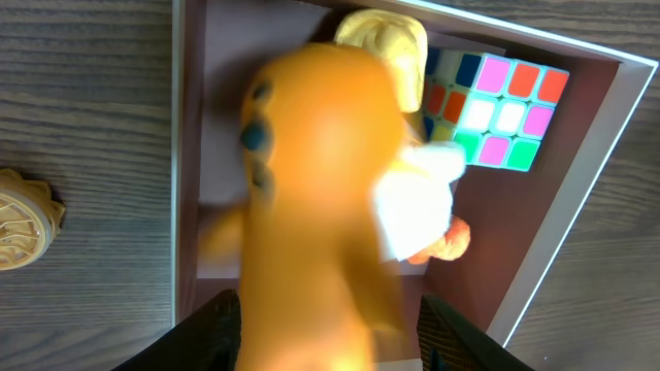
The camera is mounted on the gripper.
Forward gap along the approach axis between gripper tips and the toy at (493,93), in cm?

9.9 cm or so.

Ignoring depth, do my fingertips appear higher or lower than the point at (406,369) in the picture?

In the picture, the fingertips appear higher than the point at (406,369).

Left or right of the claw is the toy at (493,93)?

Right, no doubt.

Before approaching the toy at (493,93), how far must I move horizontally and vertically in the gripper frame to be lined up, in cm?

The gripper should go 8.1 cm right and 4.1 cm up.

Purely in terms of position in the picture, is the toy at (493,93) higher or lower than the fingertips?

In the picture, the toy at (493,93) appears higher than the fingertips.

